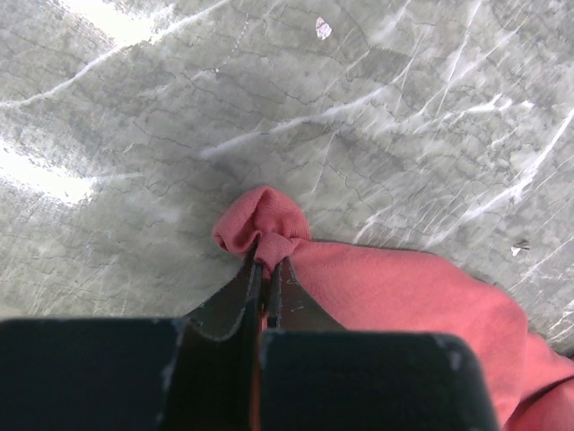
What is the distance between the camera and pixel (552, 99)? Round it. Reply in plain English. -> The depth is 0.18 m.
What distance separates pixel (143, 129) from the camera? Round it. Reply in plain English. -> Its depth is about 0.12 m.
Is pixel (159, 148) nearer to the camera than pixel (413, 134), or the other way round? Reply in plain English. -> Should be pixel (159, 148).
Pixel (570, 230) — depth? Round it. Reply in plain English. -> It's 0.23 m away.
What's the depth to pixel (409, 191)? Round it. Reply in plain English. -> Its depth is about 0.17 m.
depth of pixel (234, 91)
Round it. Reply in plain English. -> It's roughly 0.13 m from the lens.
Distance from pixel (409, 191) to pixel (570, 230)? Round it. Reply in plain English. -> They're about 0.14 m apart.
